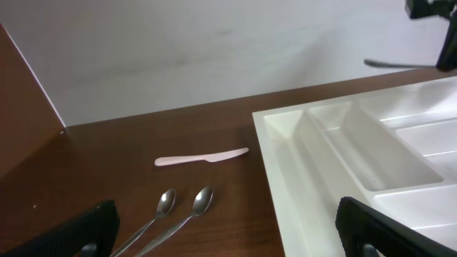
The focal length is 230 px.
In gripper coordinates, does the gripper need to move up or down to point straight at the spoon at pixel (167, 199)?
down
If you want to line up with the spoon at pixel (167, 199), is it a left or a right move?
left
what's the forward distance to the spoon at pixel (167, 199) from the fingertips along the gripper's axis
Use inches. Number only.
7.2
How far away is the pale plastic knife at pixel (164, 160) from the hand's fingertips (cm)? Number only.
36.0
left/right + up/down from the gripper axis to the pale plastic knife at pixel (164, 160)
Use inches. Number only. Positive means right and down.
[-4.8, 6.8]
